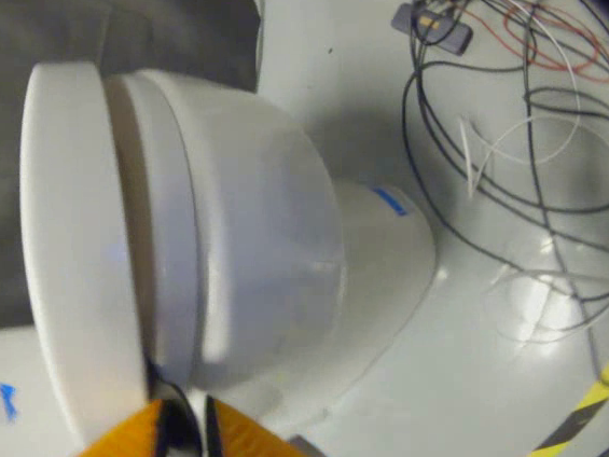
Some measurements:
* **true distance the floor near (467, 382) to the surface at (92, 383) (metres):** 0.42
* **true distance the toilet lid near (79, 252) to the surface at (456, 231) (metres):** 0.40
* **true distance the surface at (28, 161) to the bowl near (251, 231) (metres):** 0.10
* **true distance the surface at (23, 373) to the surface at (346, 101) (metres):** 0.67
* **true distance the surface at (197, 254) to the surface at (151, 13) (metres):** 0.68
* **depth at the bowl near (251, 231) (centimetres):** 15
